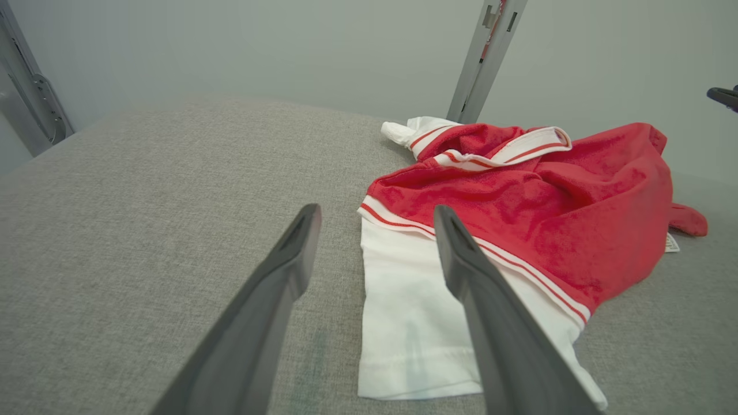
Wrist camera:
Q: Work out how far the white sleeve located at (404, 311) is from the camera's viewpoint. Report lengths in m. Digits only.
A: 0.151
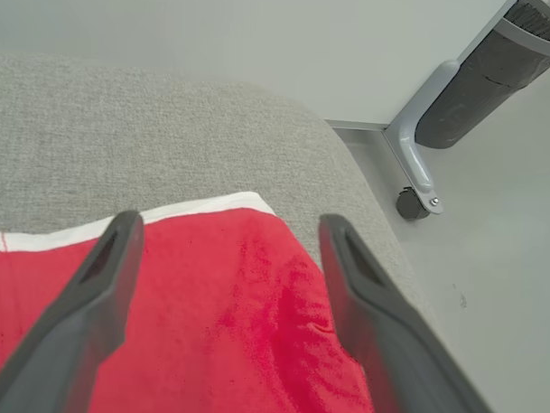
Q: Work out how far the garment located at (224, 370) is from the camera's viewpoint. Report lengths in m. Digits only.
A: 0.156
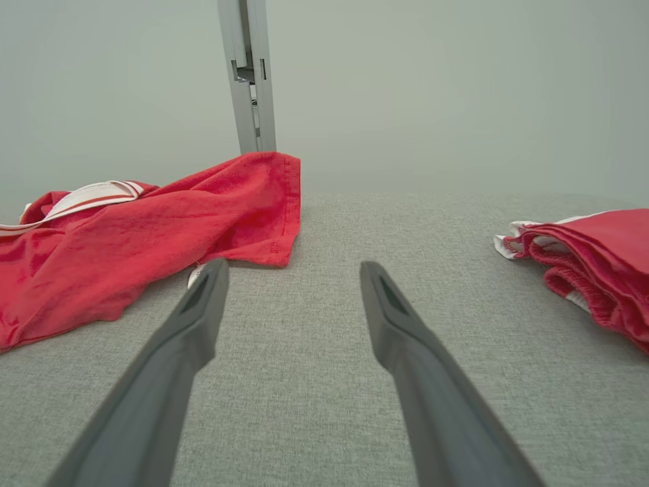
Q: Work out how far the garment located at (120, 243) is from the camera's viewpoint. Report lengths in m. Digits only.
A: 0.240
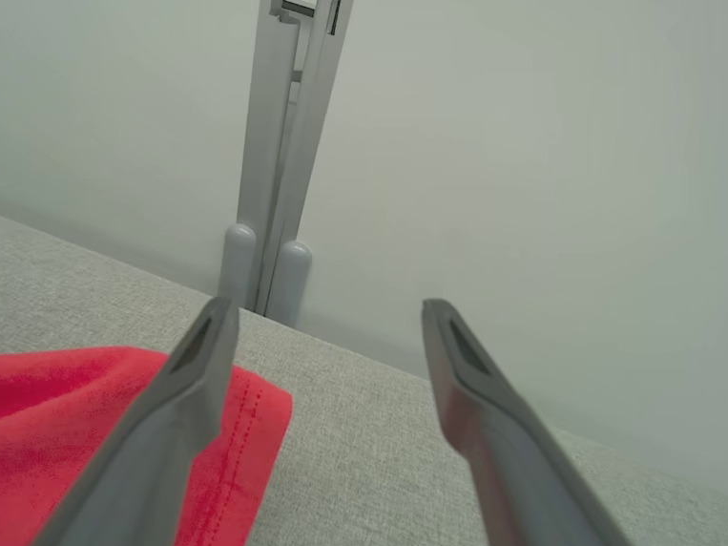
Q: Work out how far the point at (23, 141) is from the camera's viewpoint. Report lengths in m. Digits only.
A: 0.534
